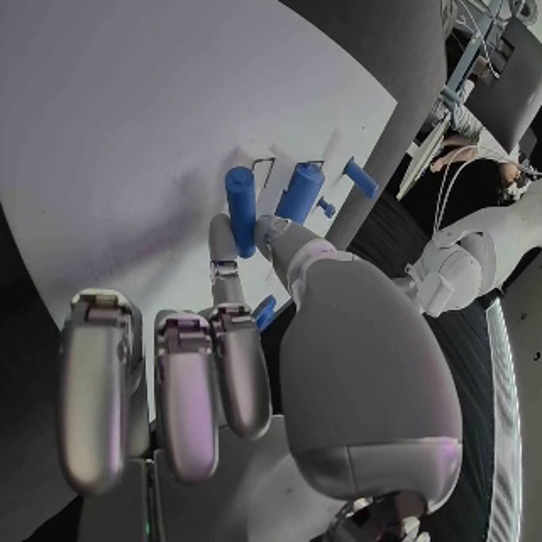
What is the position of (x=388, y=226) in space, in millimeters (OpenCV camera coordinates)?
(1116, -351, 1989)

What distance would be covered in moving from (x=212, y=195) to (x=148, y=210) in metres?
0.04

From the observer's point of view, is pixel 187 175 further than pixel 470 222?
No

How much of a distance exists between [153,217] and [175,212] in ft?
0.04

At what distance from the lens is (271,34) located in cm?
8.7

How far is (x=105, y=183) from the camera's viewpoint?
7.3cm

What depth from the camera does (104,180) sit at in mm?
72

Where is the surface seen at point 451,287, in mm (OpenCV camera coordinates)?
(283, 17, 292)

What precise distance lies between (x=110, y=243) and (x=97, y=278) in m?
0.02

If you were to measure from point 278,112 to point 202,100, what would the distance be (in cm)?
5.4

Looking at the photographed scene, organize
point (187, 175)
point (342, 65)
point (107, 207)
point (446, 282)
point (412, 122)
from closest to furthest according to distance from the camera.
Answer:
1. point (107, 207)
2. point (187, 175)
3. point (342, 65)
4. point (446, 282)
5. point (412, 122)

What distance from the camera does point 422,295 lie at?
32.4 centimetres

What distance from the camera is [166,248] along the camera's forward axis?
123mm

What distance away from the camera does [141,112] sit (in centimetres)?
6.9

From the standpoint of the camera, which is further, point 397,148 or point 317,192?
point 397,148

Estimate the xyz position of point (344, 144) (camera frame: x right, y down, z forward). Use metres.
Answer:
(0.076, -0.105, 0.217)

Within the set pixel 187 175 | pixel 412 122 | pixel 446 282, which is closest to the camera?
pixel 187 175

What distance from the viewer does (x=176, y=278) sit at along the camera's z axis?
14.6cm

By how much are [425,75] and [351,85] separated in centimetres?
28.8

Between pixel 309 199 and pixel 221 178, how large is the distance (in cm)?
6.4

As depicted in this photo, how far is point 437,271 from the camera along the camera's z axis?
31.4cm

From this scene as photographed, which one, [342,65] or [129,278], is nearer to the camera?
[129,278]

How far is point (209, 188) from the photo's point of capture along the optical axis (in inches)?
4.78
